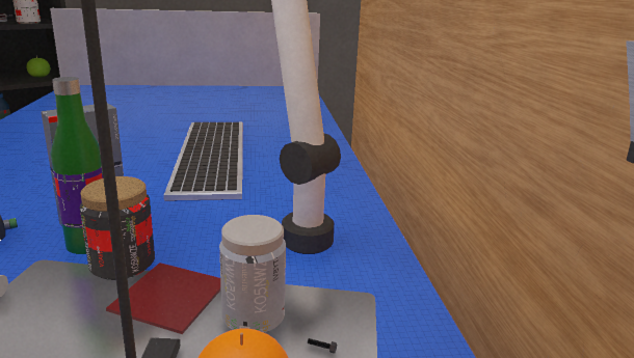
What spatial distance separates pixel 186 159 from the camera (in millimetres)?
922

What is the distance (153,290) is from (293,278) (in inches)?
6.66

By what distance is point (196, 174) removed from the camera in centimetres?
85.1

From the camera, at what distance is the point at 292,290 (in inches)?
22.65

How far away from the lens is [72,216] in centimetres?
60.3

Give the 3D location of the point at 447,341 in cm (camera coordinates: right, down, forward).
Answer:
(13.5, 17.0, 50.9)

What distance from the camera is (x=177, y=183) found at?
813 mm

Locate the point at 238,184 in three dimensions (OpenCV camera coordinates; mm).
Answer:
(-139, 9, 827)

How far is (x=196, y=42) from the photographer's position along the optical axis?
1.59 meters

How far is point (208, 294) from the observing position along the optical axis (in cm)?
55.3

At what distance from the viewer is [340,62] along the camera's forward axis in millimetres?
2697

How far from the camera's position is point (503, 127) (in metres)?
0.72

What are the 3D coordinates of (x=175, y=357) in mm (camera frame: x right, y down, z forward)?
(-138, 172, 459)
